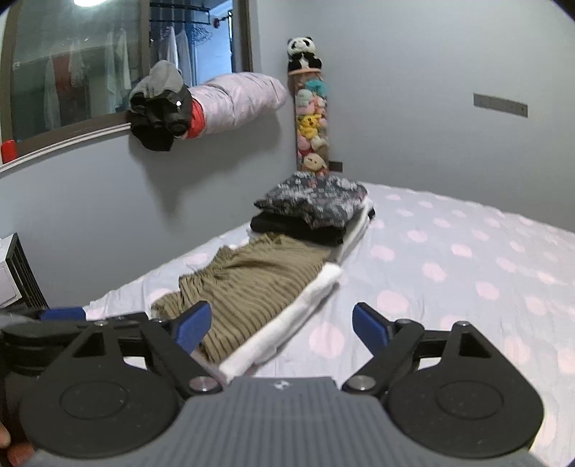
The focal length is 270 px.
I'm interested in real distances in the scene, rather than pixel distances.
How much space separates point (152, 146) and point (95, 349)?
1.486m

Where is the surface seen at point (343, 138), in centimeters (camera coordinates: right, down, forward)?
(48.0, -89.2, 218.6)

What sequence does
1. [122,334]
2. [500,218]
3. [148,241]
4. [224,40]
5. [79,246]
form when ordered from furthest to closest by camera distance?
[224,40] > [148,241] > [79,246] > [500,218] > [122,334]

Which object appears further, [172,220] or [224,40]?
[224,40]

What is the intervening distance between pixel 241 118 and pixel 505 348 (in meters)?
1.685

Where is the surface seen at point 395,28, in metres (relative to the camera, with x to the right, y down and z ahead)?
(0.830, -1.628, 1.457)

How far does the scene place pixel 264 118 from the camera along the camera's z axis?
1993 millimetres

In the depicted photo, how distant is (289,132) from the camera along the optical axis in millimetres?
2274

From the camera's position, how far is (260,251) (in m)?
0.545

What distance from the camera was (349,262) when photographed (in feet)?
2.245

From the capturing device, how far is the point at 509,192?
1.388 metres

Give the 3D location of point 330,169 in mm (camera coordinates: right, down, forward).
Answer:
(391, -660, 2408)

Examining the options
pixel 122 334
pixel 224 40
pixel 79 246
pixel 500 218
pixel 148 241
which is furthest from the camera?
pixel 224 40

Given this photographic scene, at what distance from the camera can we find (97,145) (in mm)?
1081

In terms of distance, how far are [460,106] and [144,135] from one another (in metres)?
2.027

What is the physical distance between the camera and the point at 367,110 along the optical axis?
1.927 metres

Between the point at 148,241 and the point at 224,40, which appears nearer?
the point at 148,241

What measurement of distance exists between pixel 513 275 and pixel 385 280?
1.287 feet

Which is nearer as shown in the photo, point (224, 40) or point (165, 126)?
point (165, 126)

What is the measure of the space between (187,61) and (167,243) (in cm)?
172.9

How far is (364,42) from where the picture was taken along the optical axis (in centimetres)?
167.0

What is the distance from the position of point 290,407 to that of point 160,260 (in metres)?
1.766

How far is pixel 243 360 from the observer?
1.214 ft
